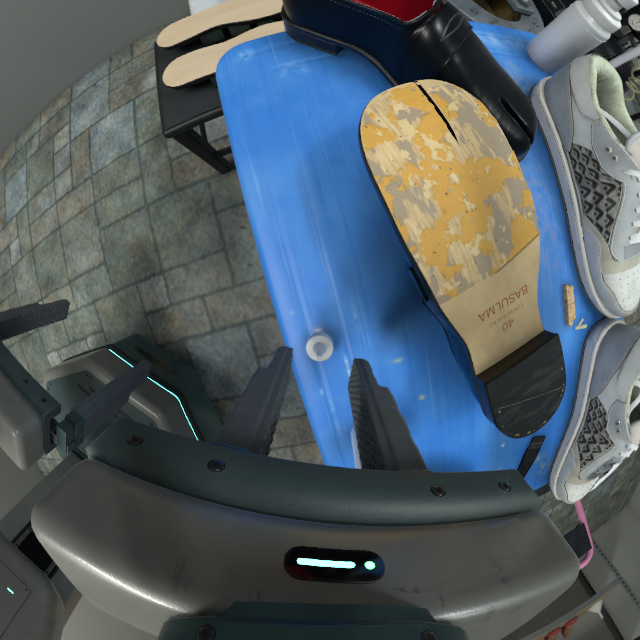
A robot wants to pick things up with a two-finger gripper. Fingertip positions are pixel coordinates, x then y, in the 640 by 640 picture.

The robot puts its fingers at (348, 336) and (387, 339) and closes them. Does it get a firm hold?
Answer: No

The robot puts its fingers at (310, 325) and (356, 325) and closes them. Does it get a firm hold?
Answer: No

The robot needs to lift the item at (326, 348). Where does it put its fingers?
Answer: [[294, 345], [345, 348]]

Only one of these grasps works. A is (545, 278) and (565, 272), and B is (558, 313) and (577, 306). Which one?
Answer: B

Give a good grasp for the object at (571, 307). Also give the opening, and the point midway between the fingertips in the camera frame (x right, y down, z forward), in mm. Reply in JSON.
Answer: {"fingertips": [[557, 314], [576, 299]], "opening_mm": 38, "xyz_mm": [277, -15, 245]}

